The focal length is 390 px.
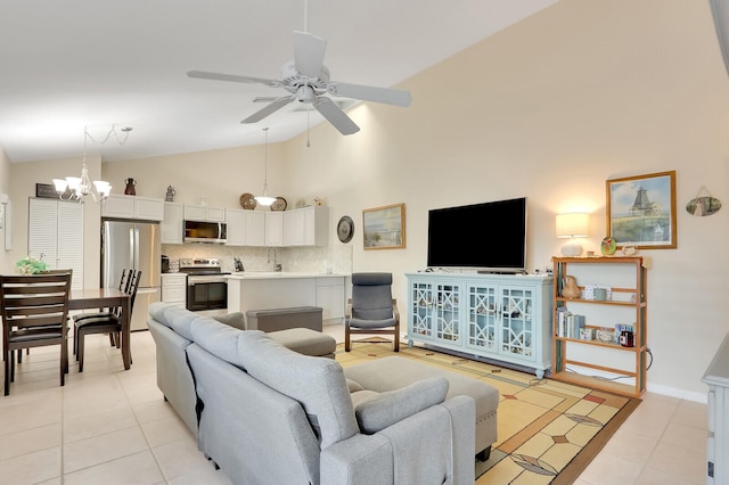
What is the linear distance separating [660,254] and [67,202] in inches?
296

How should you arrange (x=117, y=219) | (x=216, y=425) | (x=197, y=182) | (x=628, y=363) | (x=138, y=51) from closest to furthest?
(x=216, y=425)
(x=138, y=51)
(x=628, y=363)
(x=117, y=219)
(x=197, y=182)

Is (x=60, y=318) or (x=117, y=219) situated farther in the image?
(x=117, y=219)

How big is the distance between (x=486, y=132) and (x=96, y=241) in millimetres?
6020

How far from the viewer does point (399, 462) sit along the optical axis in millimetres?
1354

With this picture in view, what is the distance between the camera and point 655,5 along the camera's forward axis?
11.2ft

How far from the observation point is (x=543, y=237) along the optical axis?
4.23 m

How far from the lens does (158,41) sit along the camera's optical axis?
117 inches

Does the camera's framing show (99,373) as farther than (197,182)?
No

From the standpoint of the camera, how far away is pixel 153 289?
251 inches

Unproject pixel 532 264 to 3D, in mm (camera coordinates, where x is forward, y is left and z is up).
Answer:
(4320, -1880, -249)

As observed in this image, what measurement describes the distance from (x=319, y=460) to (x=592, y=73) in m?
4.23

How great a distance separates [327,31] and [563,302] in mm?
3592

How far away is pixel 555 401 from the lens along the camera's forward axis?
3.20m

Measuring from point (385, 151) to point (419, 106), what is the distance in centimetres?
88

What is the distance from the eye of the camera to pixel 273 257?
8586 mm

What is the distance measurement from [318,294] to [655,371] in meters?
4.59

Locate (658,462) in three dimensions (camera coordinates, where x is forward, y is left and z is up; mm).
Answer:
(2260, -1723, -1290)

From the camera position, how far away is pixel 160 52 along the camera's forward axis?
3131 mm

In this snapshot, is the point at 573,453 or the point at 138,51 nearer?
the point at 573,453

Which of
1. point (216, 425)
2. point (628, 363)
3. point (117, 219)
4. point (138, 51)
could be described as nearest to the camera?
point (216, 425)

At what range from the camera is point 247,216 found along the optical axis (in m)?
7.96

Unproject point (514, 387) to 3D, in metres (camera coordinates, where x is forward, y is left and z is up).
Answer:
(3.52, -1.37, -1.32)
